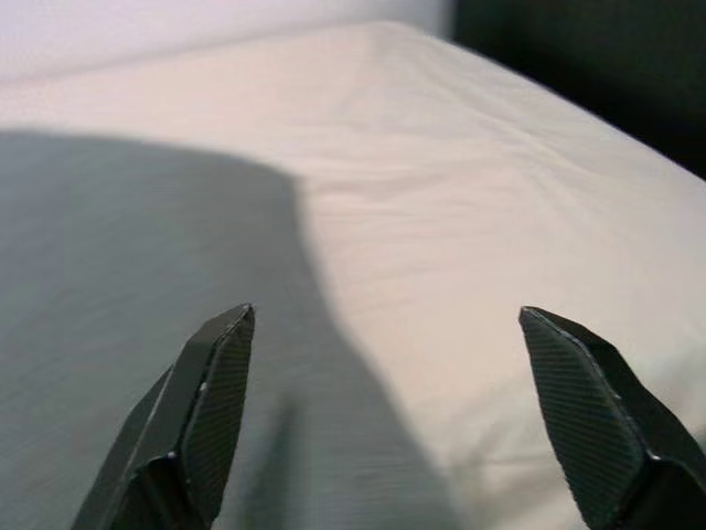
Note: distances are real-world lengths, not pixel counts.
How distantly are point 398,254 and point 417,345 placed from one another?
93 mm

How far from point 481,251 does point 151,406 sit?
0.317m

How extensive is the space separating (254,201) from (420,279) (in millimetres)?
168

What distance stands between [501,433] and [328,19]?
0.832 metres

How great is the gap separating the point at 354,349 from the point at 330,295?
2.05 inches

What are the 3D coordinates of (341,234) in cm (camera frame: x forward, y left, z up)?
(37.4, 0.9, 2.2)

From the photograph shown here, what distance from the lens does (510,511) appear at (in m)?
0.245

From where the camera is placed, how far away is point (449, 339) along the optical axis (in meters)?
0.290

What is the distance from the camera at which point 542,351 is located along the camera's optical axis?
10.2 cm

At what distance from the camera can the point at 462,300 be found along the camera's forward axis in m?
0.318

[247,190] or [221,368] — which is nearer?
[221,368]

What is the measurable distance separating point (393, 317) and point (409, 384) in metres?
0.056

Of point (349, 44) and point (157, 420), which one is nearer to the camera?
point (157, 420)

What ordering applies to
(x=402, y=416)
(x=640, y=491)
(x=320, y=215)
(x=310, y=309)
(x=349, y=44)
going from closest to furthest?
1. (x=640, y=491)
2. (x=402, y=416)
3. (x=310, y=309)
4. (x=320, y=215)
5. (x=349, y=44)

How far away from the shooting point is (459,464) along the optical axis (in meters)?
0.240

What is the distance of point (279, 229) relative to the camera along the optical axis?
372 mm

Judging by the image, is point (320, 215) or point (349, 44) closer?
point (320, 215)

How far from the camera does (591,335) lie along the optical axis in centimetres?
9.1

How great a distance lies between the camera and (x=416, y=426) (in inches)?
9.53

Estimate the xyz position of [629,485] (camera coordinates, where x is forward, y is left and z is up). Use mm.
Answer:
(70, -44, -35)

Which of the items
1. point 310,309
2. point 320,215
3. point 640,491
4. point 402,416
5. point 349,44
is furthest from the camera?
point 349,44

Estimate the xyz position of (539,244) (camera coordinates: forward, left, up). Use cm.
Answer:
(36.0, -15.2, 1.3)

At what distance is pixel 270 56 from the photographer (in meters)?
0.730
